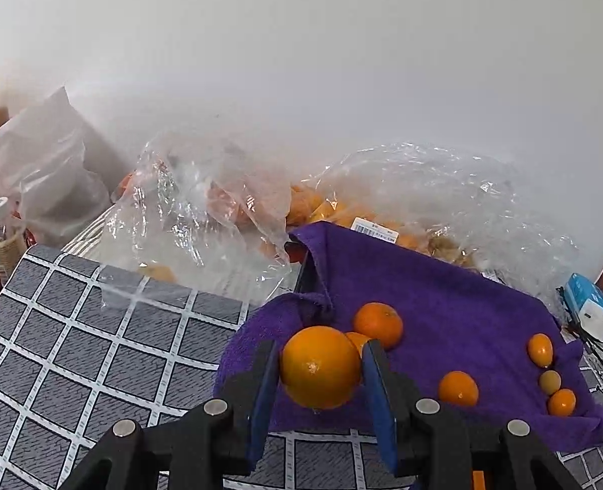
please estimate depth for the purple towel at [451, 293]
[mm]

332 mm.

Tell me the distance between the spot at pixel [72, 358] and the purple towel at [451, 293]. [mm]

377 mm.

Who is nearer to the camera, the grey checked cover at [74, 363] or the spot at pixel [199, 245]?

The grey checked cover at [74, 363].

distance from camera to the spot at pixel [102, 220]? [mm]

301 mm.

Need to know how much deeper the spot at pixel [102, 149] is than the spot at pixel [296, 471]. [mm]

295 mm.

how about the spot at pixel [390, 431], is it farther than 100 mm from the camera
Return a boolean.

False

